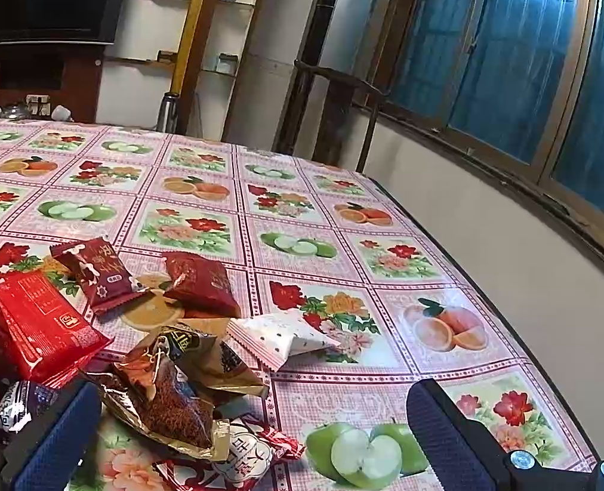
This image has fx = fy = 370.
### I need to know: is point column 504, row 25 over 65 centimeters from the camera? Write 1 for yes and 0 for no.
1

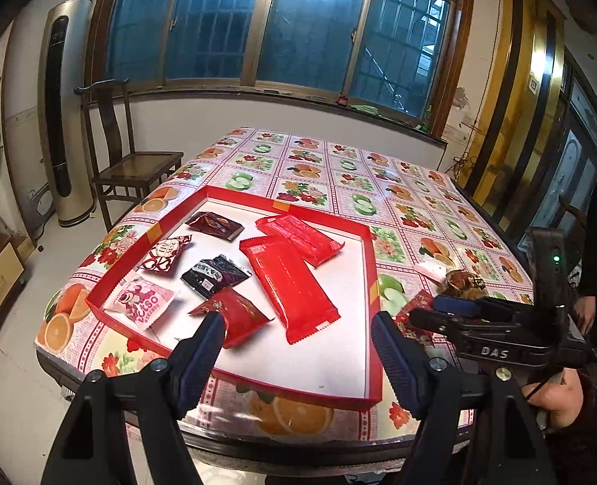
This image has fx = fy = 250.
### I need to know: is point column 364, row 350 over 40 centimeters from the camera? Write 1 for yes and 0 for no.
0

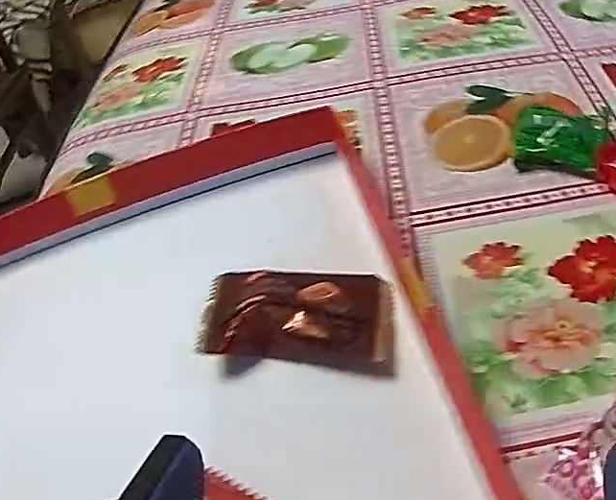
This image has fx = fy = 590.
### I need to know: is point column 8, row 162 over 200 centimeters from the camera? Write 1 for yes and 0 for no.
0

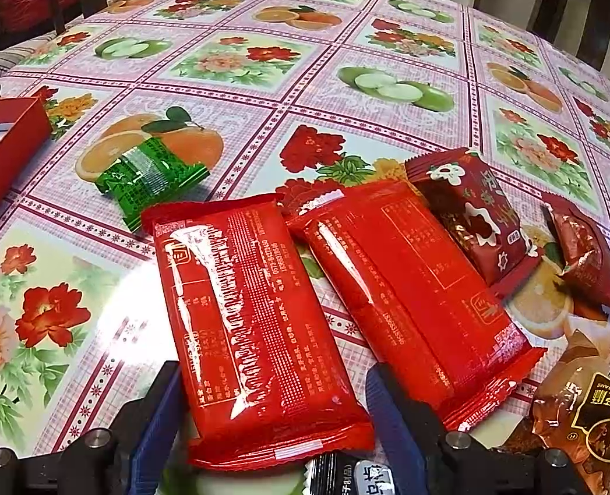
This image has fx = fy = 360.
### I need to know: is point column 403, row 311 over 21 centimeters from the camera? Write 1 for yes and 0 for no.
0

